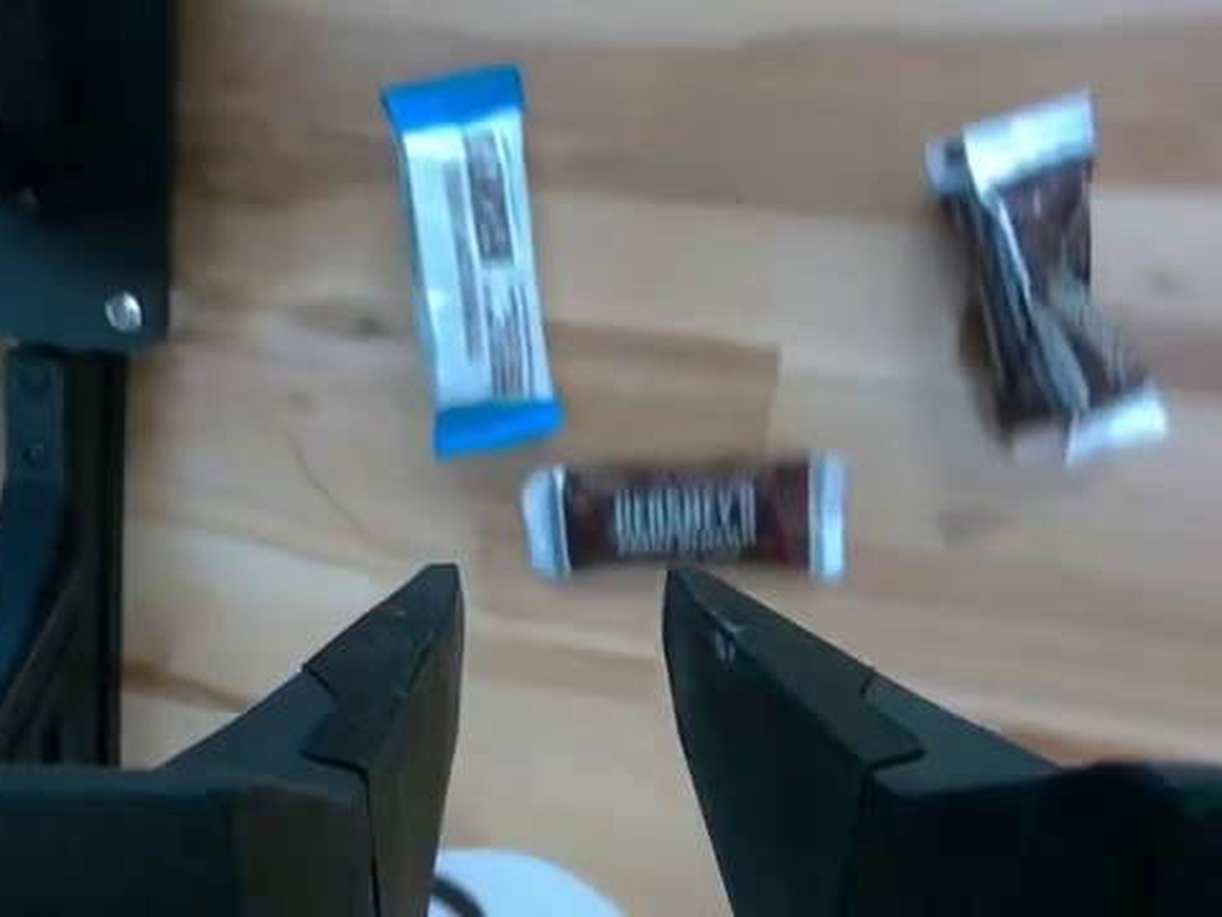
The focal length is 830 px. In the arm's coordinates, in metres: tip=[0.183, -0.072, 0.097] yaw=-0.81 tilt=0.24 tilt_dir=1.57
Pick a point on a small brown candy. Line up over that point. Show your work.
Small brown candy: pixel (686, 518)
Where the gripper would land: (612, 464)
Error right in the image ≈ 0.019 m
Error up in the image ≈ -0.013 m
Image right, in the arm's axes = (cos(yaw), sin(yaw)) = (cos(-0.81), sin(-0.81)) = (0.689, -0.724)
Image up, in the arm's axes = (-sin(yaw), cos(yaw)) = (0.724, 0.689)
Move = error right × image right + error up × image up = 0.019 × (0.689, -0.724) + (-0.013) × (0.724, 0.689) = (0.004, -0.023) m
Goal = tip + move = (0.183, -0.072) + (0.004, -0.023) = (0.187, -0.095) m
Length of the move = √(0.004² + (-0.023)²) = 0.023 m
Lined up before the move (within 0.02 m)? 0.023 ≥ 0.02, so no
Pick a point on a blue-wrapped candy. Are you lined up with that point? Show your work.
Blue-wrapped candy: pixel (472, 263)
Where the gripper would land: (612, 464)
Error right in the image ≈ -0.034 m
Error up in the image ≈ 0.051 m
Image right, in the arm's axes = (cos(yaw), sin(yaw)) = (cos(-0.81), sin(-0.81)) = (0.689, -0.724)
Image up, in the arm's axes = (-sin(yaw), cos(yaw)) = (0.724, 0.689)
Move = error right × image right + error up × image up = -0.034 × (0.689, -0.724) + 0.051 × (0.724, 0.689) = (0.013, 0.060) m
Goal = tip + move = (0.183, -0.072) + (0.013, 0.060) = (0.196, -0.012) m
Length of the move = √(0.013² + 0.060²) = 0.061 m
Lined up (within 0.02 m)? 0.061 ≥ 0.02, so no
